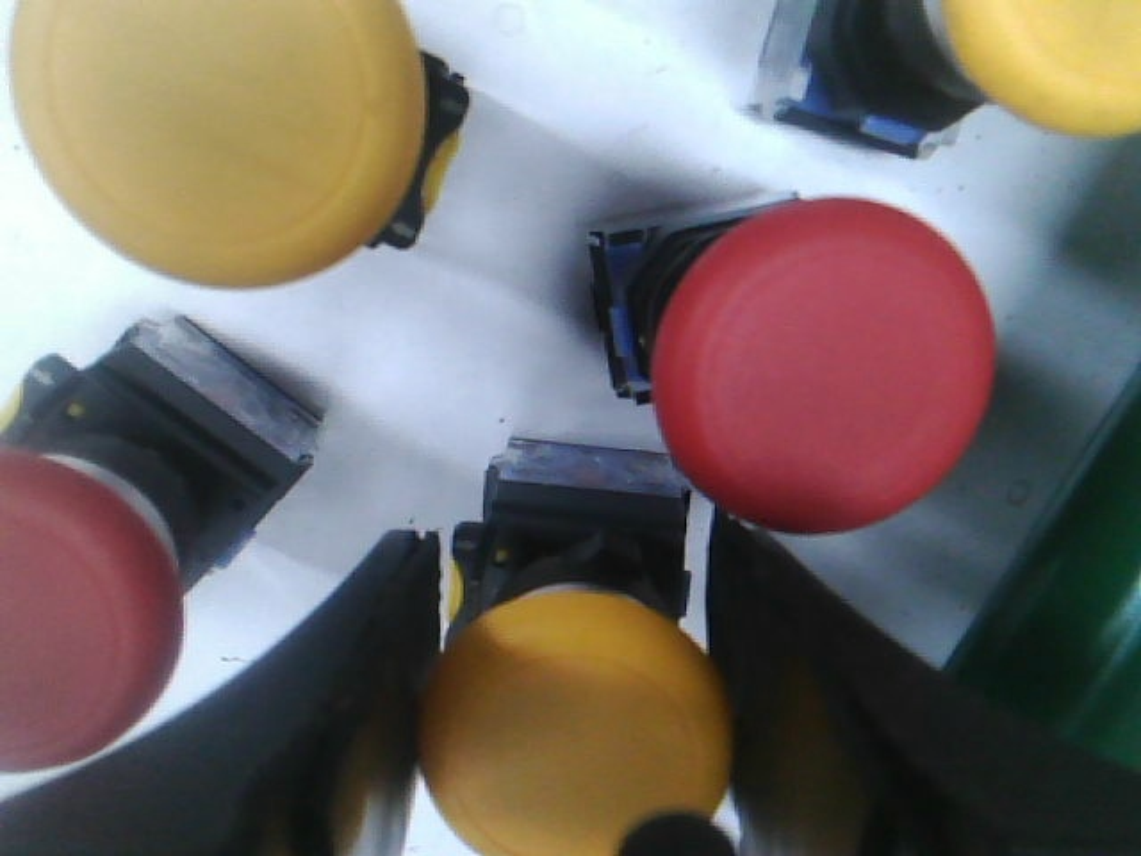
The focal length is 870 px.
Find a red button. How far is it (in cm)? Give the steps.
Pixel: (826, 343)
Edges: (653, 366), (993, 366)
Size in the image = 993 - 653 = 340 px
Physical size ≈ 3.8 cm
Depth = focal length × physical size / size in the image = 870 × 3.8 / 340 = 9.7 cm
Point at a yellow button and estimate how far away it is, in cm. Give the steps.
Pixel: (236, 141)
Edges: (31, 142), (421, 142)
Size in the image = 421 - 31 = 390 px
Physical size ≈ 3.6 cm
Depth = focal length × physical size / size in the image = 870 × 3.6 / 390 = 8.0 cm
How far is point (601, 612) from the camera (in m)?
0.103
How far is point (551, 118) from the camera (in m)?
0.157
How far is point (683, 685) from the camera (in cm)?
10.1
